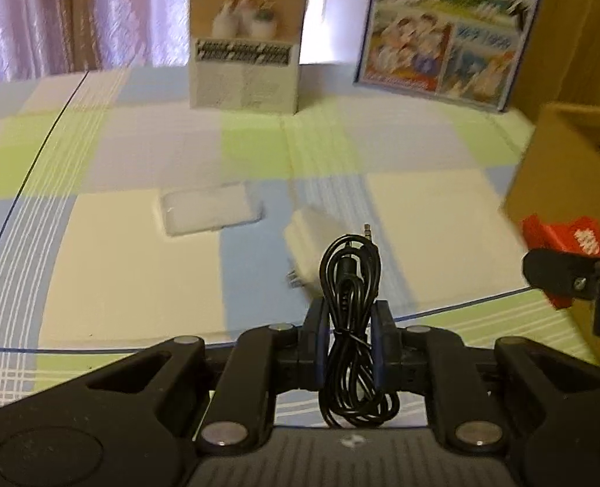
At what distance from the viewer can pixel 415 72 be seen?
21.46 inches

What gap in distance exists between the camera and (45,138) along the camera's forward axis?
438mm

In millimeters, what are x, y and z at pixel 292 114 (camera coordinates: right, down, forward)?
(-10, -153, 503)

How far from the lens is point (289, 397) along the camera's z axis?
0.269 metres

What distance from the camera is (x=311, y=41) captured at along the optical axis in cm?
132.0

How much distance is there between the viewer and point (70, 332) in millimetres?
283

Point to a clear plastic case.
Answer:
(212,209)

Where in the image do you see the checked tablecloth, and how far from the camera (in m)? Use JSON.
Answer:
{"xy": [127, 160], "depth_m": 0.421}

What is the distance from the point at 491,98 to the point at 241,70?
0.348 metres

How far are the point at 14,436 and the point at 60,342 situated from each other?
257mm

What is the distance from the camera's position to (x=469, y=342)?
301 mm

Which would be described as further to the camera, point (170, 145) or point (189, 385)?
point (170, 145)

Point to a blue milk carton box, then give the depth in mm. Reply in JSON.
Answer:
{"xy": [457, 9], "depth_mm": 468}

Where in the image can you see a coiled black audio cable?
[350, 334]

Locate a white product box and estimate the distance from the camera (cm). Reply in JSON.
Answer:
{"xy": [244, 32], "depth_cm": 42.7}

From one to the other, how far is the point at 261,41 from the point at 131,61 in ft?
3.475

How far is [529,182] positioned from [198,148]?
1.093ft

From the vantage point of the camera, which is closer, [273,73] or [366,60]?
[273,73]

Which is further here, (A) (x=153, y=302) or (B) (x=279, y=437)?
(A) (x=153, y=302)

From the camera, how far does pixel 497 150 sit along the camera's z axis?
489mm

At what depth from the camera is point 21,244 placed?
33.0cm

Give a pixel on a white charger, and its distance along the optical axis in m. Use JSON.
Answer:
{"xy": [306, 241], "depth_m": 0.294}

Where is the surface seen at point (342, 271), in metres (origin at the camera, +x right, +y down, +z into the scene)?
(0.016, 0.011, 0.166)
